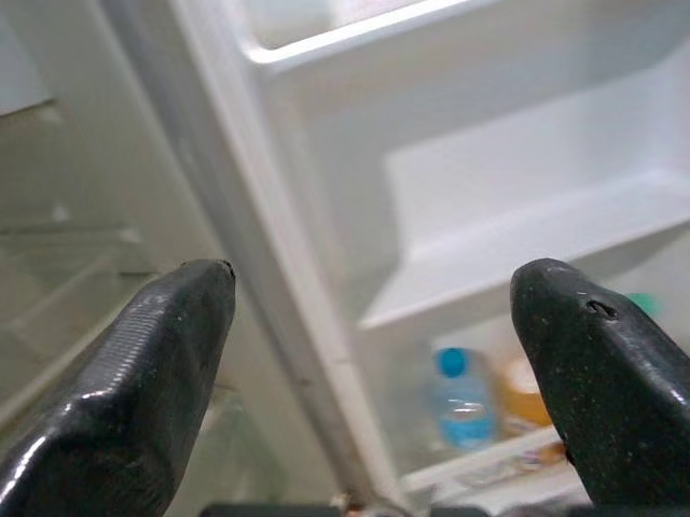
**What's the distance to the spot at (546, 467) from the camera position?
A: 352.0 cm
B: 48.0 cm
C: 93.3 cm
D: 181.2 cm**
B

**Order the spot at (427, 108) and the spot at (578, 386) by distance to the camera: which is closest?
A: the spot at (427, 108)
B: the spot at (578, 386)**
B

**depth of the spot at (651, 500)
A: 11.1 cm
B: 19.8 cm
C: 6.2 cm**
C

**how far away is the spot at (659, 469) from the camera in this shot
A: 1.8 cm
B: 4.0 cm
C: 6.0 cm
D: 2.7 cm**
C

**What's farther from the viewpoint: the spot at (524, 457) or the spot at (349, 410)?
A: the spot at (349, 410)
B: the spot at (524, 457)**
B

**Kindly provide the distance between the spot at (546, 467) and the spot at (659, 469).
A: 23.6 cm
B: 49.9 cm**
B

